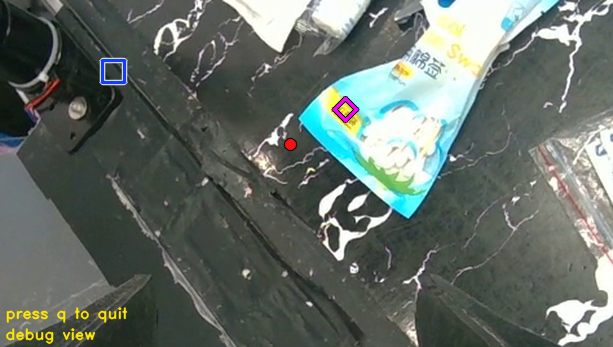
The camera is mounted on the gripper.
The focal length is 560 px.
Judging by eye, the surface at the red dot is 39.5 cm from the camera.
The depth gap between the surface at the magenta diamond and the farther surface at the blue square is 12.9 cm.
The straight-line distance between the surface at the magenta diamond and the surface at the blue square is 23.4 cm.
